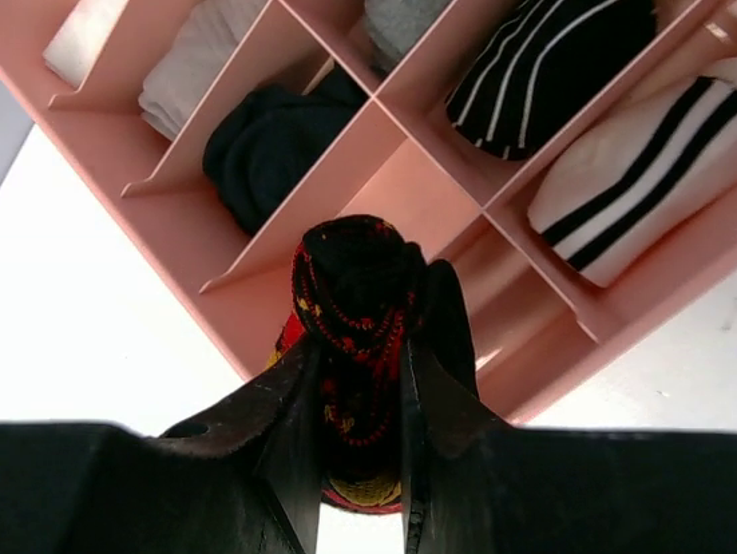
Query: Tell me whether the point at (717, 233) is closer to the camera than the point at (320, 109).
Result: yes
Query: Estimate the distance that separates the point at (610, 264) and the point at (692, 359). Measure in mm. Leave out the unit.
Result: 68
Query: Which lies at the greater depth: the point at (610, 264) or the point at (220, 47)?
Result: point at (220, 47)
